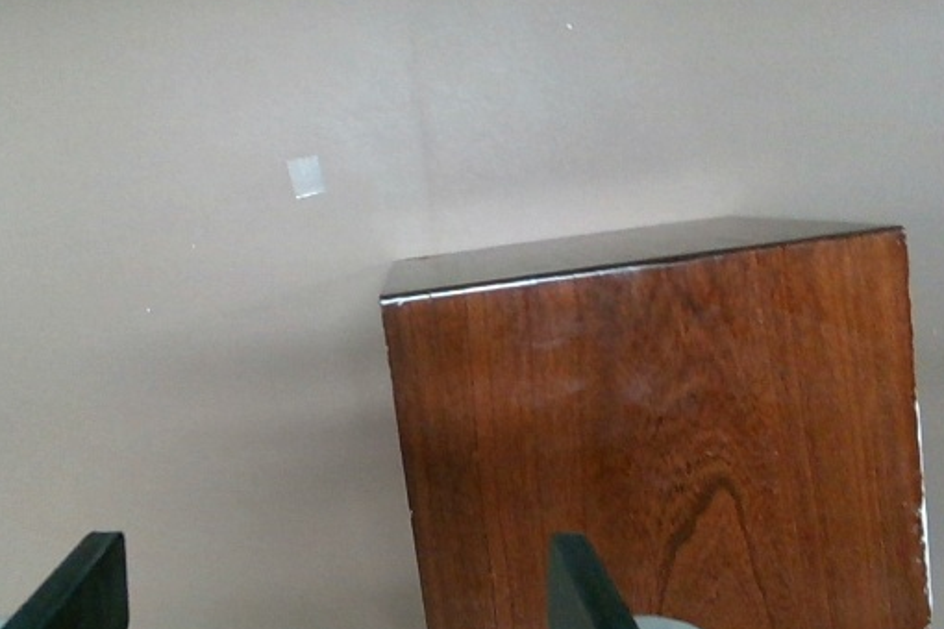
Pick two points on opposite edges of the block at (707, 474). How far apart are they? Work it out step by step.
Actual size ≈ 25.3 cm
Edges: (409, 495), (919, 460)
Size in pixels = √((919 − 409)² + (495 − 460)²) = 511 px
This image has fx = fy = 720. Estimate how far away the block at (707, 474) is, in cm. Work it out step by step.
Distance from the camera = focal length × actual size / size in pixels = 720 × 25.3 / 511 = 35.6 cm
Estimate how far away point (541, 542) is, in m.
0.36
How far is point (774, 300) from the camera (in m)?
0.35
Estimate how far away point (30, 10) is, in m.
0.55
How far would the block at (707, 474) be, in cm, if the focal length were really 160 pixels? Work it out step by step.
Distance from the camera = focal length × actual size / size in pixels = 160 × 25.3 / 511 = 7.9 cm
